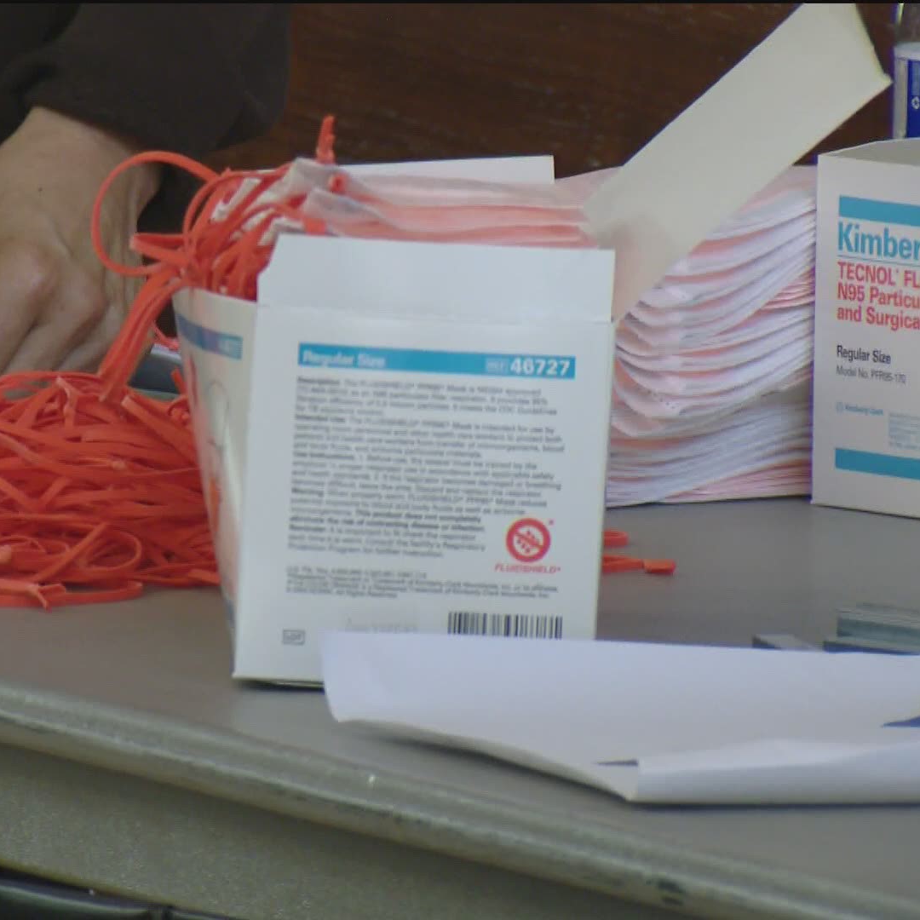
The distance between the lens and the cardboard box located at (404, 442) is 0.907m.
The actual distance between the stack of folded masks located at (667, 342) and the cardboard box located at (404, 442) is close to 0.300m.
Looking at the stack of folded masks located at (667, 342) and pixel (172, 286), what sits nearer the lens is pixel (172, 286).
The distance from the camera to pixel (472, 365) is 0.903m.
Between pixel (594, 692) and pixel (64, 95), the lens is nearest to pixel (594, 692).
